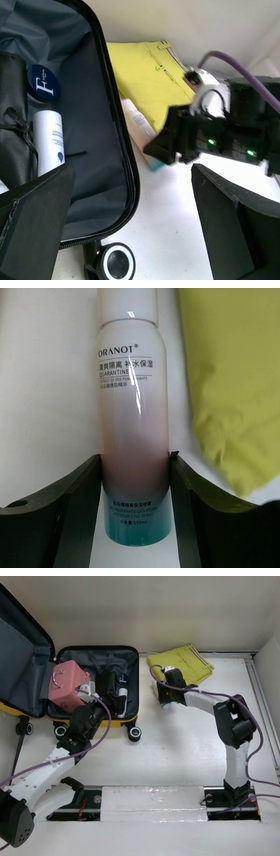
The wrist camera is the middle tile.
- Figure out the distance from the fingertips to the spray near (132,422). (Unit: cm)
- 3.4 cm
